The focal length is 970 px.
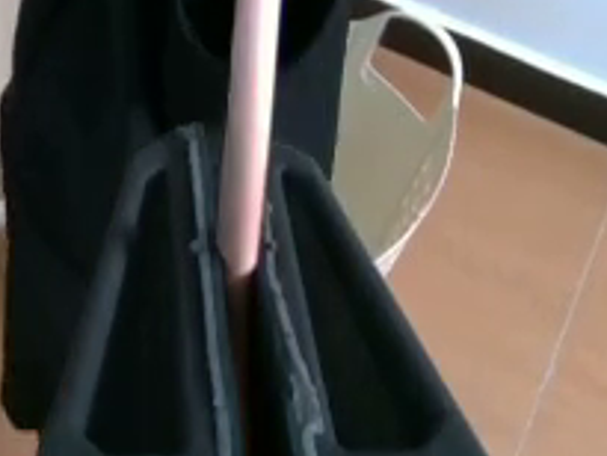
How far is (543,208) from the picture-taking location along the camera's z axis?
1561 mm

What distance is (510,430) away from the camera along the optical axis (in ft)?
4.37

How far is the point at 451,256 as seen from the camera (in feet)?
4.88

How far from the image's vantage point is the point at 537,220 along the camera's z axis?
1544 millimetres

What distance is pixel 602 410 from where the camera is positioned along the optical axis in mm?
1369

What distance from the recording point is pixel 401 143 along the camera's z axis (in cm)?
125.1

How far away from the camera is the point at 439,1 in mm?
1603

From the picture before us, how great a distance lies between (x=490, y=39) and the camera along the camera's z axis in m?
1.62
